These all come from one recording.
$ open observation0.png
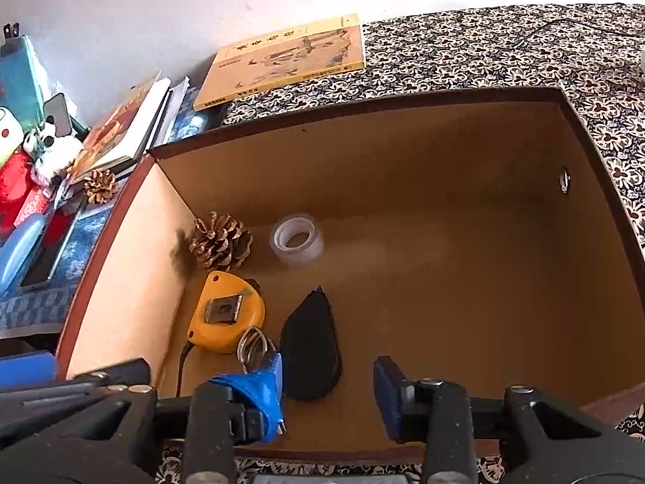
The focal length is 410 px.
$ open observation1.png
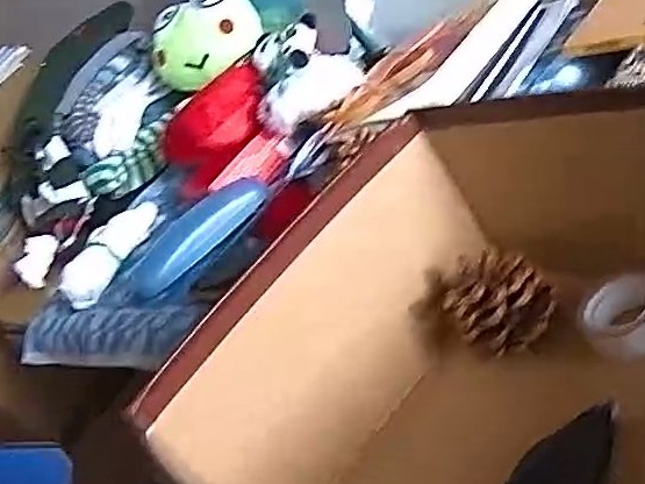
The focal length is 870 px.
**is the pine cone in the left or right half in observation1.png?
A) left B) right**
B) right

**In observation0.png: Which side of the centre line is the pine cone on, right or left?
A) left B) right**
A) left

